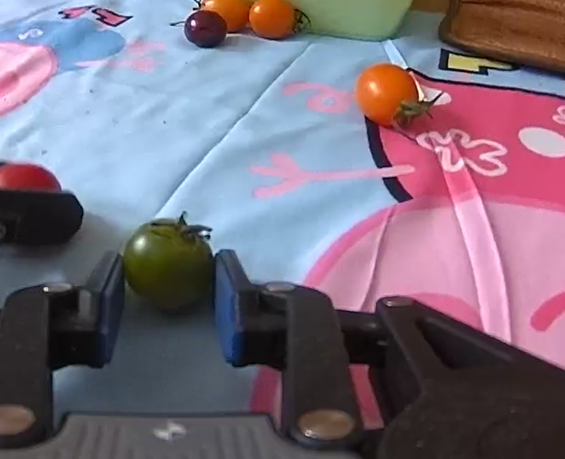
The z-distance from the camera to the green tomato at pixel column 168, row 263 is 13.4 cm.
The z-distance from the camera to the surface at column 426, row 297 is 16.8 cm.
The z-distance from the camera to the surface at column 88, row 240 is 18.4 cm.
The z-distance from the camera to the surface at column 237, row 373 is 14.5 cm.
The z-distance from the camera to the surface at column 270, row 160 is 22.6 cm.
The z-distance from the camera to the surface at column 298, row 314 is 9.2 cm.
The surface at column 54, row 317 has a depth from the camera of 9.4 cm.
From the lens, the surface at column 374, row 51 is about 33.0 cm away.
